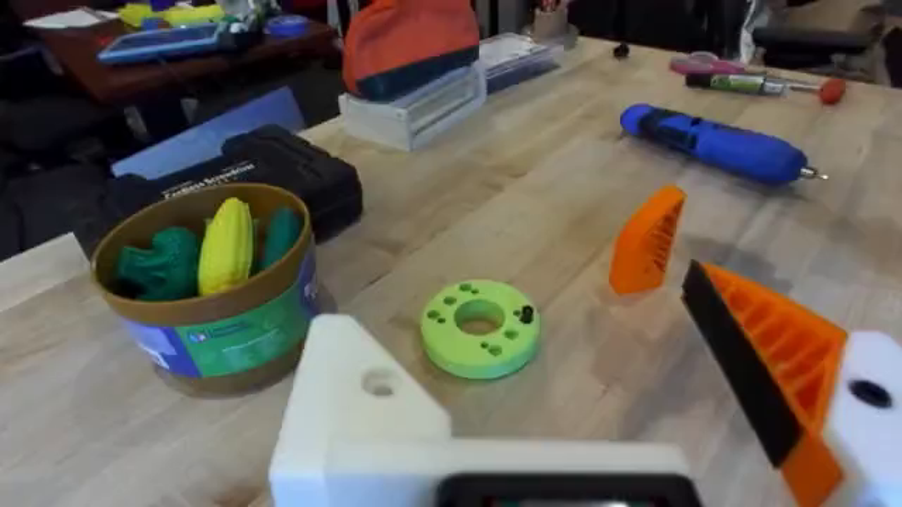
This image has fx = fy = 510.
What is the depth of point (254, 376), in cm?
35.2
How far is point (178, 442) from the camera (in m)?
0.334
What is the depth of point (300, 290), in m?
0.345
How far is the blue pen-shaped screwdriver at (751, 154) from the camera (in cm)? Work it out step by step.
True size ~ 22.5 cm
Opposite edges: (623, 114), (827, 178)
Apparent size = sqrt((827 - 623)**2 + (178 - 114)**2) = 214 px
Depth = focal length * true size / apparent size = 510 * 22.5 / 214 = 53.6 cm
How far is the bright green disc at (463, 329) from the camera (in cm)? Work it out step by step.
True size ~ 8.5 cm
Opposite edges: (422, 329), (539, 329)
Apparent size = 539 - 422 = 117 px
Depth = focal length * true size / apparent size = 510 * 8.5 / 117 = 37.1 cm
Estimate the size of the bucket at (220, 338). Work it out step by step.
True size ~ 15.4 cm
Opposite edges: (187, 195), (239, 392)
Apparent size = sqrt((239 - 187)**2 + (392 - 195)**2) = 204 px
